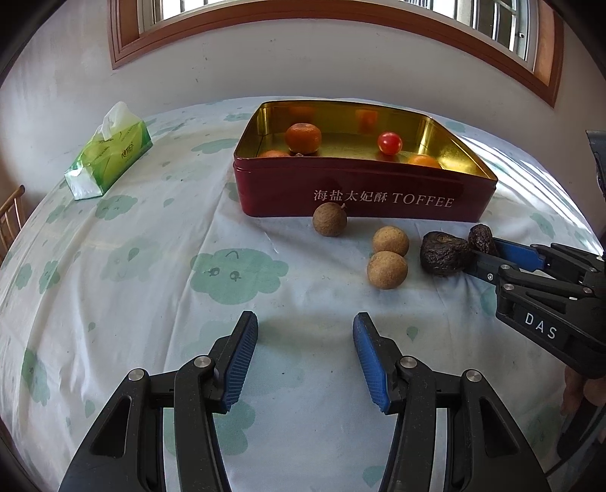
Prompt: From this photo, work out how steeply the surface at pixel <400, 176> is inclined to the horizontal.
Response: about 87 degrees

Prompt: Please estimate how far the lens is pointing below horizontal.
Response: about 49 degrees

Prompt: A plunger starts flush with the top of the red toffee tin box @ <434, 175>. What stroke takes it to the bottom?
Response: about 48 mm

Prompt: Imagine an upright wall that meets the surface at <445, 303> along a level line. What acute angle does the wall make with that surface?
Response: about 90 degrees

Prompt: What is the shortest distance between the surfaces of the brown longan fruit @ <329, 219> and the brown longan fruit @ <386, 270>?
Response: about 33 mm

